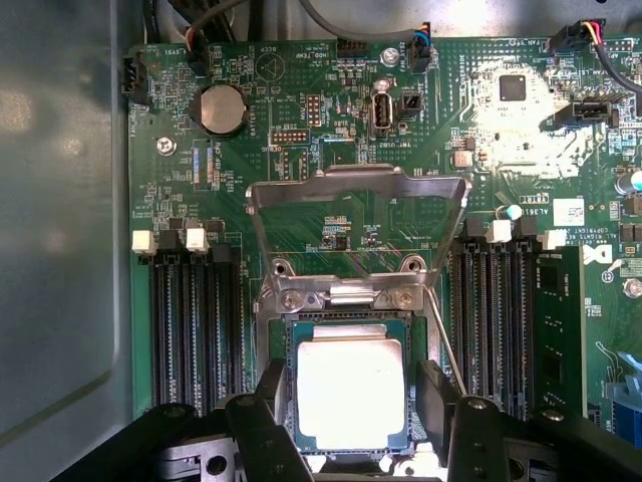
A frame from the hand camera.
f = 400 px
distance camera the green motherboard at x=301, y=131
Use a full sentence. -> The z-distance from the camera to the green motherboard at x=301, y=131 is 16.7cm.
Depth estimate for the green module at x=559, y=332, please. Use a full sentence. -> From the look of it, the green module at x=559, y=332 is 14.6cm from the camera.
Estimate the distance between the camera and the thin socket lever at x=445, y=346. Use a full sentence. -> The thin socket lever at x=445, y=346 has a depth from the camera of 15.3cm.
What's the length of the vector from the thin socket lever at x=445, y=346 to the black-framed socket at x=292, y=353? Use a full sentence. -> From the thin socket lever at x=445, y=346 to the black-framed socket at x=292, y=353 it is 6.1cm.
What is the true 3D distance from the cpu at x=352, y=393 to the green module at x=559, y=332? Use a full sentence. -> The vector from the cpu at x=352, y=393 to the green module at x=559, y=332 has a length of 8.1cm.
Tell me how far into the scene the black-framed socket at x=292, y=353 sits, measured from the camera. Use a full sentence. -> The depth of the black-framed socket at x=292, y=353 is 16.0cm.
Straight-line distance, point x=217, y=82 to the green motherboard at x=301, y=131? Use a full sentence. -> In the real scene, point x=217, y=82 and the green motherboard at x=301, y=131 are separated by 4.1cm, point to point.
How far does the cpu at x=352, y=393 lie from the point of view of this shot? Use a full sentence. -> Relative to the camera, the cpu at x=352, y=393 sits at a depth of 15.8cm.
